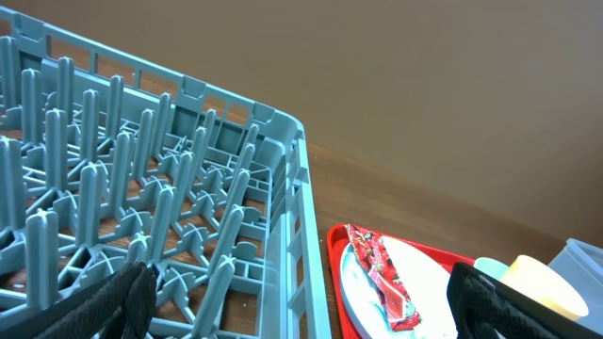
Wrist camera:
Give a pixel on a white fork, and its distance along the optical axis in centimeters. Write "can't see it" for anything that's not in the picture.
can't see it
Compute the depth of the spot at (328, 153) in camera coordinates. Report lengths in centimeters.
That's 62.0 centimeters.
Camera distance of the spot at (253, 142) in centimeters?
Approximately 41.3 centimeters.
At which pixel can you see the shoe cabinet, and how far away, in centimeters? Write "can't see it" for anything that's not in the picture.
can't see it
wrapper visible? (Y/N)
Y
